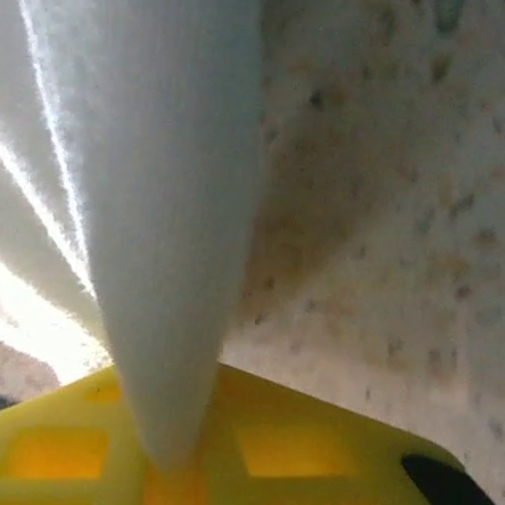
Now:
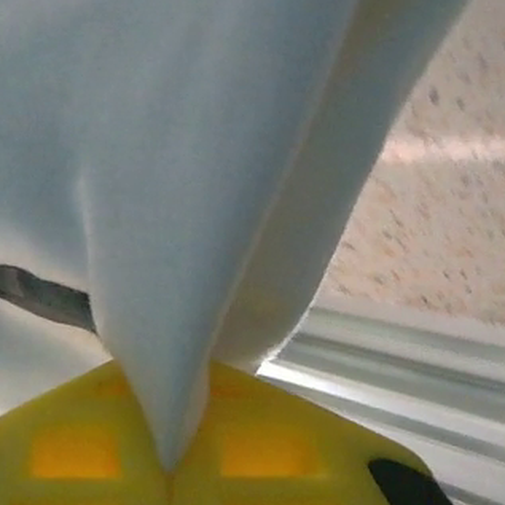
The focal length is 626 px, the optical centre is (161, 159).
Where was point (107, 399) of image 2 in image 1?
on the gripper
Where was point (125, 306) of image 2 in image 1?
moved
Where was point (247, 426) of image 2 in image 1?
on the gripper
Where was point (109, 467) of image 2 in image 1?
on the gripper
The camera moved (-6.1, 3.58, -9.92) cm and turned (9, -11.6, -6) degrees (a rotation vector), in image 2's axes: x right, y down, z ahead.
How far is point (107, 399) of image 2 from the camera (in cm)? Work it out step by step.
In image 1: it moves with the camera, so can't triangulate
Depth by eye: about 7.7 cm
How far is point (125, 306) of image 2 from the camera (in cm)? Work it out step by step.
In image 1: it moved, so can't triangulate
Depth by eye: about 10.3 cm
